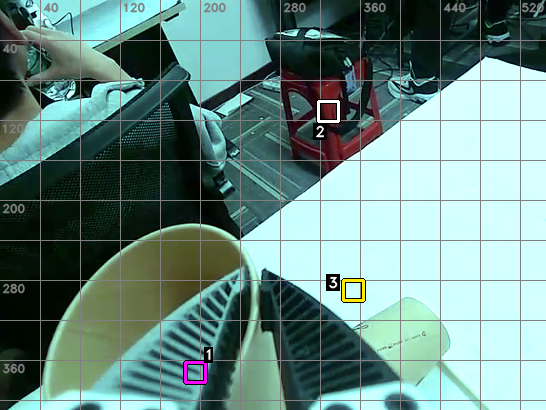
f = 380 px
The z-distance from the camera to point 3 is 0.398 metres.
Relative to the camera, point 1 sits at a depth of 0.087 metres.
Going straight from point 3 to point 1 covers 0.331 metres.
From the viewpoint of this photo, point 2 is 1.507 metres away.
